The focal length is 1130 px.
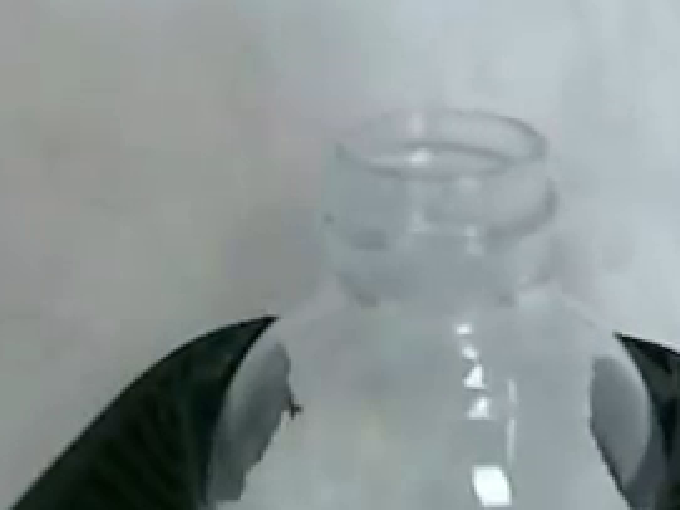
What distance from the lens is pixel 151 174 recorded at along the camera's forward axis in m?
0.148

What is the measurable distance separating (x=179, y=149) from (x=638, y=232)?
60 millimetres

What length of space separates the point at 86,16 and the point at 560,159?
0.062 meters

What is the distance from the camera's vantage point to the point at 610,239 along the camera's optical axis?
14.6 cm

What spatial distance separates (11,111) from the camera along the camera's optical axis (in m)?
0.147

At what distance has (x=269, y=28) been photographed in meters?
0.143

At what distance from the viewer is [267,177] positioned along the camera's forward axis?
0.147 meters

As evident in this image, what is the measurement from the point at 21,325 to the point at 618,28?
0.086m

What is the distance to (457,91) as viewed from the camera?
14.3cm

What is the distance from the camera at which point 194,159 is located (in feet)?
0.483

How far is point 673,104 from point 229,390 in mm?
67

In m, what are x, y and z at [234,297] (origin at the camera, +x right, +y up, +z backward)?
(-0.014, -0.006, -0.150)

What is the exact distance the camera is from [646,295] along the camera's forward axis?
147 millimetres

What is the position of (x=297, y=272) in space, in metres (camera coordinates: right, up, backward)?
(-0.006, -0.002, -0.149)

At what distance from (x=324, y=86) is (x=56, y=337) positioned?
48 millimetres

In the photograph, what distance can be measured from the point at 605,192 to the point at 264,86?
0.046 meters

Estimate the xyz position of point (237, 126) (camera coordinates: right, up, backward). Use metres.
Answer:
(-0.013, 0.016, -0.146)

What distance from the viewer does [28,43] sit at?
0.146 meters
